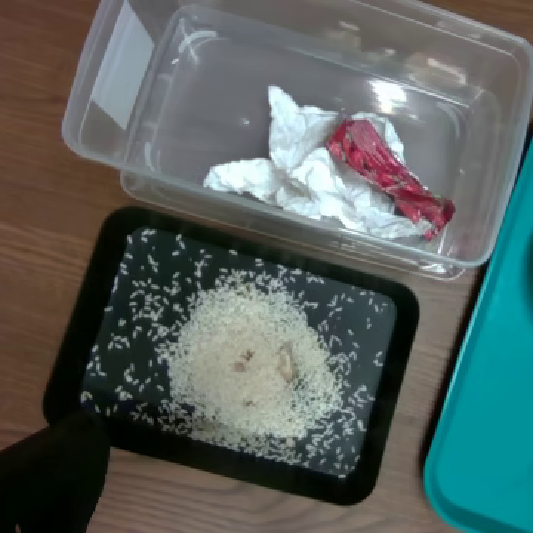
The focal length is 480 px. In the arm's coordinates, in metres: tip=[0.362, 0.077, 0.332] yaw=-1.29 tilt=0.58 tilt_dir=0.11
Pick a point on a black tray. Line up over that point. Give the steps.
Black tray: at (138, 437)
Spot straight below the gripper: (295, 347)
Offset right in the picture ~ -0.132 m
Offset up in the picture ~ -0.076 m
Picture right, in the arm's axes = (cos(yaw), sin(yaw)) = (cos(-1.29), sin(-1.29)) = (0.277, -0.961)
Picture up, in the arm's axes = (-sin(yaw), cos(yaw)) = (0.961, 0.277)
Move = offset right * picture right + offset up * picture up = -0.132 * (0.277, -0.961) + (-0.076) * (0.961, 0.277) = (-0.110, 0.106) m
New position = tip + move = (0.362, 0.077) + (-0.110, 0.106) = (0.252, 0.183) m
Length of the move = sqrt((-0.110)**2 + 0.106**2) = 0.153 m
Lined up before moving (within 0.02 m)? 0.153 >= 0.02, so no
